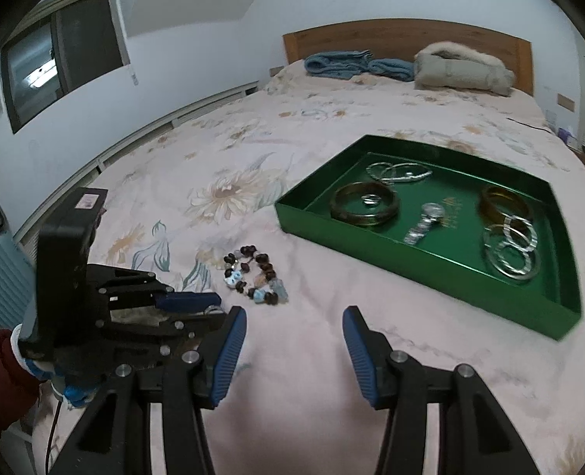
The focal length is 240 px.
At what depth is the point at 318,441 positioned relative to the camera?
9.7 cm

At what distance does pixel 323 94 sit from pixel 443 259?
1.074 metres

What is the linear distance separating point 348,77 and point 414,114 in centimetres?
86.0

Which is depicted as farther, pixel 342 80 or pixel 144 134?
pixel 144 134

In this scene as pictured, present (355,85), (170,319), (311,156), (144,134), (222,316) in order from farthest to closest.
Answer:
1. (144,134)
2. (355,85)
3. (311,156)
4. (222,316)
5. (170,319)

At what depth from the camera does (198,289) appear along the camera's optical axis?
8.10 inches

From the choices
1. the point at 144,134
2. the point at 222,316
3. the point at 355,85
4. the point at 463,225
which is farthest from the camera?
the point at 144,134

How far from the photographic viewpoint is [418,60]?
86.1cm

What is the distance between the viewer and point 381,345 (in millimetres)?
82

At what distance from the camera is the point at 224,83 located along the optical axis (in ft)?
5.570

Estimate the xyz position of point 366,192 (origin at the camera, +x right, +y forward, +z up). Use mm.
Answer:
(86, 264, 53)

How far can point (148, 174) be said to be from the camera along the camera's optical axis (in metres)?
0.571

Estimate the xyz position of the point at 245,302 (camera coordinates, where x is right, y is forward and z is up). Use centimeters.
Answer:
(-3.9, 18.6, -5.3)

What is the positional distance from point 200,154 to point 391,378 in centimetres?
60.9

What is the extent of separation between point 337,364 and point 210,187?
0.324 metres

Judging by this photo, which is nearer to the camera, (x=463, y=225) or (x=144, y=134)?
(x=463, y=225)

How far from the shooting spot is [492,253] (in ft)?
0.522

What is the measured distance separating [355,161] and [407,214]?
0.451 ft

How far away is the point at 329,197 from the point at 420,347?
0.195 meters

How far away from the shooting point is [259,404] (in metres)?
0.122

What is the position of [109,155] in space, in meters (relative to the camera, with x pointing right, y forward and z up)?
(-1.225, 1.177, 0.570)

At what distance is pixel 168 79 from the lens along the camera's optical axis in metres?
1.300
